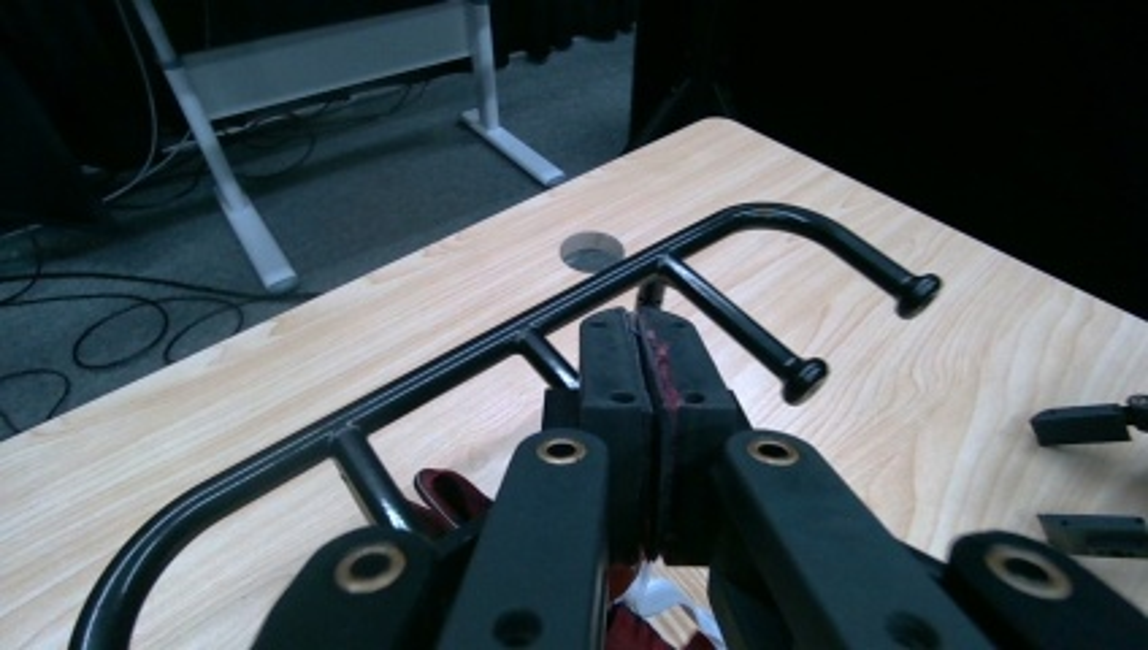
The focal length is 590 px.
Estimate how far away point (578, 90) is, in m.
1.97
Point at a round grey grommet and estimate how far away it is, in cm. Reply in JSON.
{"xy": [591, 250], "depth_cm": 44.8}
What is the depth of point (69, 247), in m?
1.41
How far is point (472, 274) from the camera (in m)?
0.43
